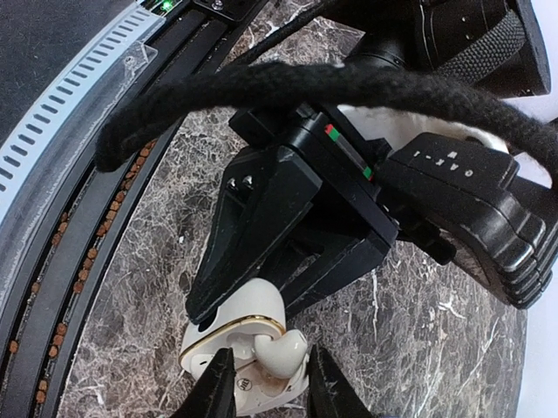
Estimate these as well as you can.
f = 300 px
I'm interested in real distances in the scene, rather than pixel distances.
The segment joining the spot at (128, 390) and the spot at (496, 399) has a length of 52.8 cm.
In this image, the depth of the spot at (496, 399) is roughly 32.2 cm.
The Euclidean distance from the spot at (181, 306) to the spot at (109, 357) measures 6.5 cm.
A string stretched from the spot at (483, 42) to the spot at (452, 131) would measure 6.1 cm.
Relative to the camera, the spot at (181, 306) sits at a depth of 19.9 cm.
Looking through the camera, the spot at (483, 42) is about 8.5 cm away.
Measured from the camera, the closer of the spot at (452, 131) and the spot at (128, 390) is the spot at (452, 131).
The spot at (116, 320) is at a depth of 17.6 cm.
